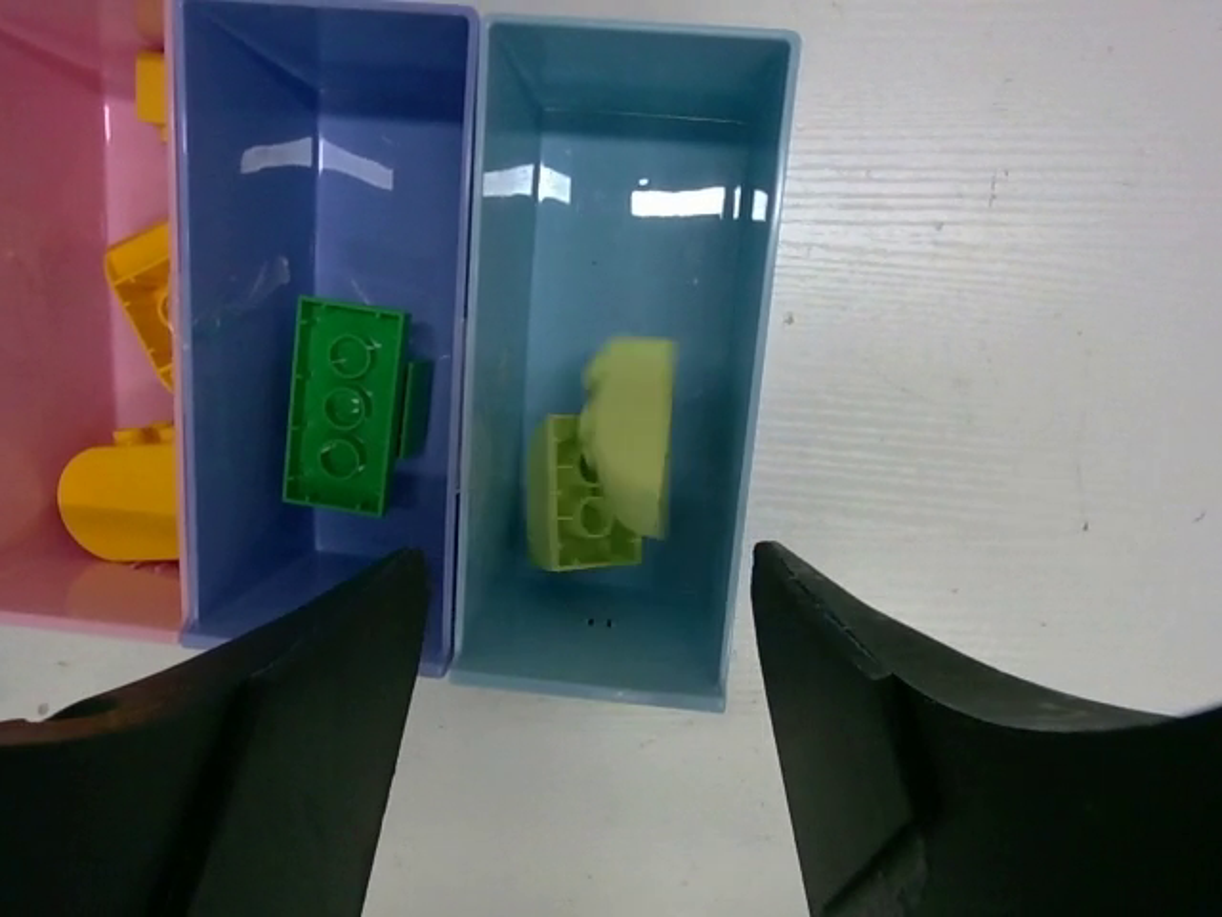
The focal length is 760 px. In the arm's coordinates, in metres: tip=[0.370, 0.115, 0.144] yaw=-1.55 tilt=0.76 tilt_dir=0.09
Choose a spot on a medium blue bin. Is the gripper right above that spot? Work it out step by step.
Medium blue bin: pixel (631, 142)
Where the gripper would land: (616, 496)
Error right in the image ~ 0.003 m
Error up in the image ~ 0.110 m
Image right, in the arm's axes = (cos(yaw), sin(yaw)) = (cos(-1.55), sin(-1.55)) = (0.021, -1.000)
Image up, in the arm's axes = (-sin(yaw), cos(yaw)) = (1.000, 0.021)
Move = error right * image right + error up * image up = 0.003 * (0.021, -1.000) + 0.110 * (1.000, 0.021) = (0.110, -0.001) m
New position = tip + move = (0.370, 0.115) + (0.110, -0.001) = (0.480, 0.114) m
Distance to move = sqrt(0.110**2 + (-0.001)**2) = 0.110 m
Lined up (within 0.02 m)? 0.110 >= 0.02, so no
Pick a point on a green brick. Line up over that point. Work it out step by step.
Green brick: pixel (350, 344)
Where the gripper would land: (616, 496)
Error right in the image ~ -0.080 m
Error up in the image ~ 0.047 m
Image right, in the arm's axes = (cos(yaw), sin(yaw)) = (cos(-1.55), sin(-1.55)) = (0.021, -1.000)
Image up, in the arm's axes = (-sin(yaw), cos(yaw)) = (1.000, 0.021)
Move = error right * image right + error up * image up = -0.080 * (0.021, -1.000) + 0.047 * (1.000, 0.021) = (0.045, 0.081) m
New position = tip + move = (0.370, 0.115) + (0.045, 0.081) = (0.415, 0.196) m
Distance to move = sqrt(0.045**2 + 0.081**2) = 0.093 m
Lined up before moving (within 0.02 m)? 0.093 >= 0.02, so no
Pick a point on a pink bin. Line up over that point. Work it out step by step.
Pink bin: pixel (86, 172)
Where the gripper would land: (616, 496)
Error right in the image ~ -0.175 m
Error up in the image ~ 0.106 m
Image right, in the arm's axes = (cos(yaw), sin(yaw)) = (cos(-1.55), sin(-1.55)) = (0.021, -1.000)
Image up, in the arm's axes = (-sin(yaw), cos(yaw)) = (1.000, 0.021)
Move = error right * image right + error up * image up = -0.175 * (0.021, -1.000) + 0.106 * (1.000, 0.021) = (0.102, 0.177) m
New position = tip + move = (0.370, 0.115) + (0.102, 0.177) = (0.472, 0.292) m
Distance to move = sqrt(0.102**2 + 0.177**2) = 0.204 m
Lined up before moving (within 0.02 m)? 0.204 >= 0.02, so no
